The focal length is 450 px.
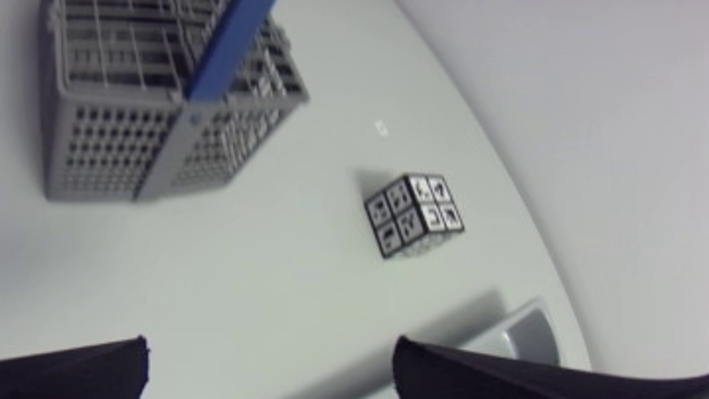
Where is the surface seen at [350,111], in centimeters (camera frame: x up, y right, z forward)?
(10.0, -0.3, 50.5)

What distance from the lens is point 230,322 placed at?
294mm

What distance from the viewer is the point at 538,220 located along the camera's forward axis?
695 millimetres

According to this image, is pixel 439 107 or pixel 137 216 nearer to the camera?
pixel 137 216

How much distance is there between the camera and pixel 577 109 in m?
0.619

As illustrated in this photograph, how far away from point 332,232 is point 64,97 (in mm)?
264

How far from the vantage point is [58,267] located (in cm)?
23.4

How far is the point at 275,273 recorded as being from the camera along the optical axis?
33.8 centimetres

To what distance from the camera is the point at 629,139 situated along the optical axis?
571 mm

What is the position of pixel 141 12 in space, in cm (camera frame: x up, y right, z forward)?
(11.2, -11.8, 22.3)

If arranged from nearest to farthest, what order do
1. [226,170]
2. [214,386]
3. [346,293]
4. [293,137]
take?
1. [214,386]
2. [226,170]
3. [346,293]
4. [293,137]

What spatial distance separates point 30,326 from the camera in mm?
206

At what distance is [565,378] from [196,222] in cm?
29.5

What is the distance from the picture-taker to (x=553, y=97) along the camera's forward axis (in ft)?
2.107

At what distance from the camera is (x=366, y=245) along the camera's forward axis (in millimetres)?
414

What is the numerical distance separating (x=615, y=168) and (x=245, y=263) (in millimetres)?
555

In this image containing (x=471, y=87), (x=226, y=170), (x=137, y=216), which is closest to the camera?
(x=137, y=216)

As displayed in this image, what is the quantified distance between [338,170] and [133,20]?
256 mm

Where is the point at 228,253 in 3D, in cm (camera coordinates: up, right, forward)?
(-4.0, -9.3, 32.0)

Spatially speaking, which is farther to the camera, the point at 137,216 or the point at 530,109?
the point at 530,109

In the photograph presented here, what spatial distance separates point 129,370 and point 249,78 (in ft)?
0.664

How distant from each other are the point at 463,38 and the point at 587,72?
0.224 metres

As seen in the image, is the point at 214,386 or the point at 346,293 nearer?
the point at 214,386
